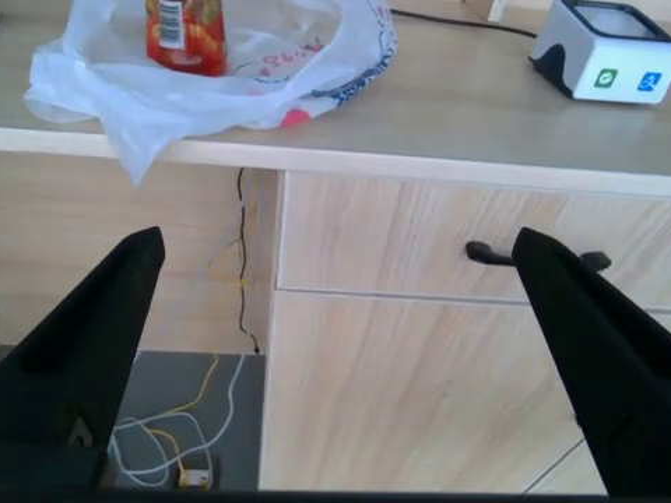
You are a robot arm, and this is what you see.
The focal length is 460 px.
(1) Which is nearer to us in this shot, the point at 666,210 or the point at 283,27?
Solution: the point at 666,210
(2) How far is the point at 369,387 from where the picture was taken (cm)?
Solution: about 56.8 centimetres
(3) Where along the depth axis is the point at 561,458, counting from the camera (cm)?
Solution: about 72.5 centimetres
